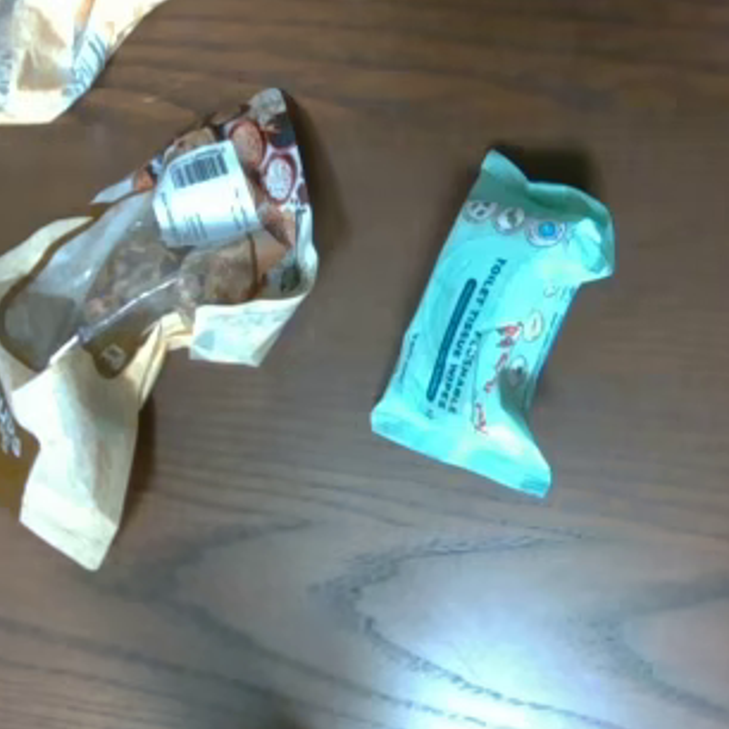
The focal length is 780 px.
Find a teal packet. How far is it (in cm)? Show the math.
Location: (530, 239)
Endpoints: (454, 463), (572, 189)
Apparent span = √((572 − 454)² + (463 − 189)²) = 298 px
Physical span ≈ 11.2 cm
Distance = focal length × physical span / apparent span = 780 × 11.2 / 298 = 29.3 cm
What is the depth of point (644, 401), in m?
0.32
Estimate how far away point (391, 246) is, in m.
0.34
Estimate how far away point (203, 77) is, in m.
0.35
